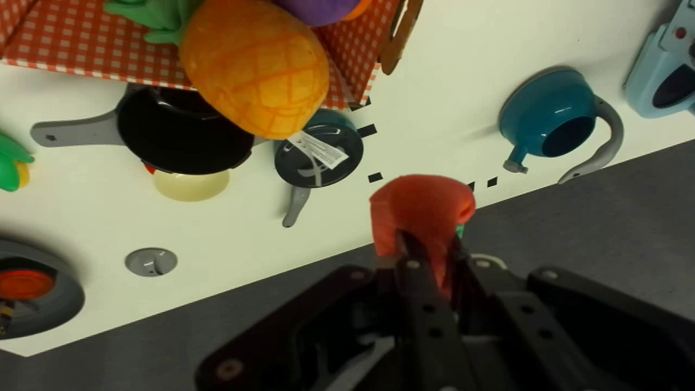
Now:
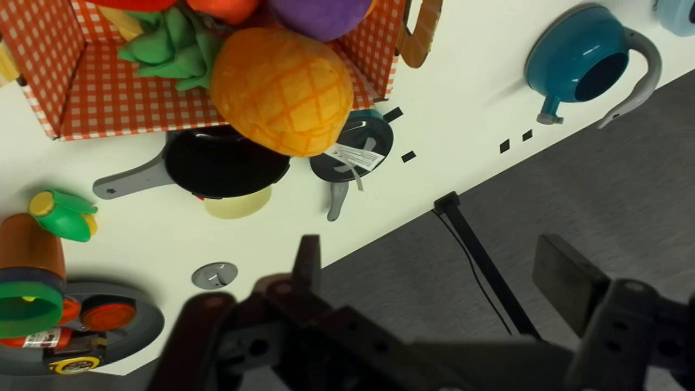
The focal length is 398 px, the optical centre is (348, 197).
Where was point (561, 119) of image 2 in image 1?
[526, 169]
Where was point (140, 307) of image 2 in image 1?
[61, 280]
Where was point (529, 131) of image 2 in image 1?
[494, 178]
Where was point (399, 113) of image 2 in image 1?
[373, 131]
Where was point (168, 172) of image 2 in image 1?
[118, 130]
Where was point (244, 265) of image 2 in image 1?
[184, 257]
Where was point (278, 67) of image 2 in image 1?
[255, 33]
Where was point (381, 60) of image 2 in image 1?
[363, 64]
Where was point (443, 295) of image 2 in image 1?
hidden
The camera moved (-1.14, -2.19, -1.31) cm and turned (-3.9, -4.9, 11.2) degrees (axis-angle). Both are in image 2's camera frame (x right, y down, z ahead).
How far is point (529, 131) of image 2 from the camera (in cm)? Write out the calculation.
In image 1: (494, 178)
Lens distortion: small
Without the rotation = (494, 178) rotated by (3.9, 4.9, -11.2) degrees = (526, 117)
Disparity in y = 117 - 131 = -14 px
Pixels from centre = 117 - 197 = -80 px
Depth = (focal length · move down - pixels from centre · move ahead) / disparity = (398 · (-2.19) - (-80) · (-1.31)) / (-14) = (-871.62 - 104.8) / (-14) = -976.42 / (-14) = 69.7 cm
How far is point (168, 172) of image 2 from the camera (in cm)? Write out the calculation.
In image 1: (118, 130)
Lens distortion: small
Without the rotation = (118, 130) rotated by (3.9, 4.9, -11.2) degrees = (149, 147)
Disparity in y = 147 - 172 = -25 px
Pixels from centre = 147 - 197 = -50 px
Depth = (focal length · move down - pixels from centre · move ahead) / disparity = (398 · (-2.19) - (-50) · (-1.31)) / (-25) = (-871.62 - 65.5) / (-25) = -937.12 / (-25) = 37.5 cm
